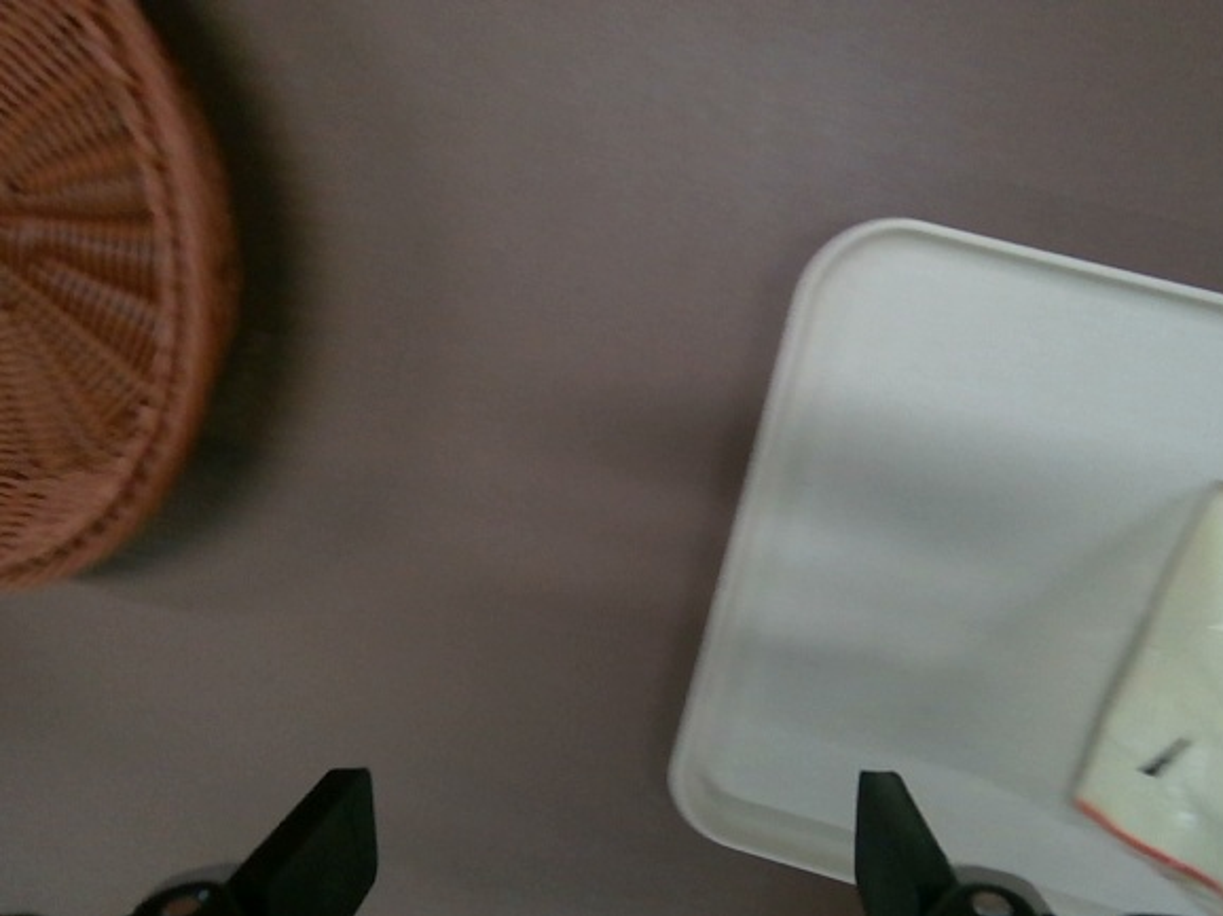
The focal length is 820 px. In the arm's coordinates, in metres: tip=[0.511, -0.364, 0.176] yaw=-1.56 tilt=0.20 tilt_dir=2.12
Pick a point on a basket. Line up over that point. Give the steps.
Basket: at (119, 280)
Where the gripper would land: (725, 533)
Offset right in the picture ~ -0.244 m
Offset up in the picture ~ 0.103 m
Picture right, in the arm's axes = (cos(yaw), sin(yaw)) = (cos(-1.56), sin(-1.56)) = (0.011, -1.000)
Picture up, in the arm's axes = (-sin(yaw), cos(yaw)) = (1.000, 0.011)
Move = offset right * picture right + offset up * picture up = -0.244 * (0.011, -1.000) + 0.103 * (1.000, 0.011) = (0.100, 0.245) m
Target = tip + move = (0.511, -0.364) + (0.100, 0.245) = (0.611, -0.119) m
Distance to move = sqrt(0.100**2 + 0.245**2) = 0.265 m
Lined up before the move (within 0.02 m)? 0.265 >= 0.02, so no
